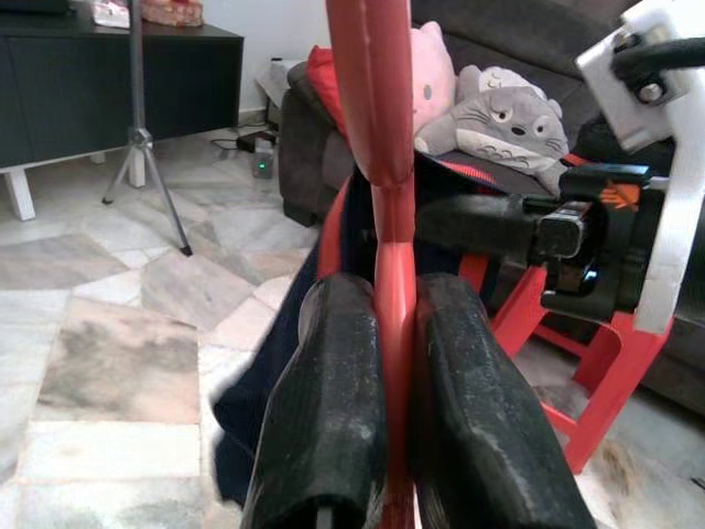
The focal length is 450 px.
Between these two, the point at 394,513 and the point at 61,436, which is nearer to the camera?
the point at 394,513

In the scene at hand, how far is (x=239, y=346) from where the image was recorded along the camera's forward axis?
1055mm

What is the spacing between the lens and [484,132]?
4.280 ft

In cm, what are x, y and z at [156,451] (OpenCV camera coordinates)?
(-36.8, 34.7, 82.2)

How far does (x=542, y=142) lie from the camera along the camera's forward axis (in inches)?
48.78

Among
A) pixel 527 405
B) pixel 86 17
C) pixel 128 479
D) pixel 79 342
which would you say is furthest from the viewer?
pixel 86 17

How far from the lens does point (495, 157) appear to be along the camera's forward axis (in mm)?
1316

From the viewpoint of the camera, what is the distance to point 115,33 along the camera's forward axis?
1.140m

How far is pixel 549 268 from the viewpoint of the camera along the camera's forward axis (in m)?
0.160

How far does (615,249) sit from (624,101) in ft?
0.156

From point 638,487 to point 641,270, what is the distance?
1177 millimetres

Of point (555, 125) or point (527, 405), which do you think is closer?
point (527, 405)

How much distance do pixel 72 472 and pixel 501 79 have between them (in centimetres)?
145.8

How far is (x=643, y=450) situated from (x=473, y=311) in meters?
1.360

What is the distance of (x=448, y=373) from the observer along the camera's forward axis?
0.062 metres

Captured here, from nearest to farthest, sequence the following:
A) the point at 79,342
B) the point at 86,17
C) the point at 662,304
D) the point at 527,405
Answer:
the point at 527,405 < the point at 662,304 < the point at 79,342 < the point at 86,17

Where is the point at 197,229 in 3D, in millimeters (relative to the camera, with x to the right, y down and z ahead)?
(-493, -109, 1391)

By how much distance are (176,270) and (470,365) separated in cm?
126.1

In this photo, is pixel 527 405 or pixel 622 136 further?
pixel 622 136

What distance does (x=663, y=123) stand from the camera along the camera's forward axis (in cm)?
13.4

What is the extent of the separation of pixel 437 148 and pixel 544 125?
299mm

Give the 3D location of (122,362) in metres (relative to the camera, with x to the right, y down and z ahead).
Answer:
(-0.498, 0.210, 0.950)

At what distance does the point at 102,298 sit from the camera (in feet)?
3.533
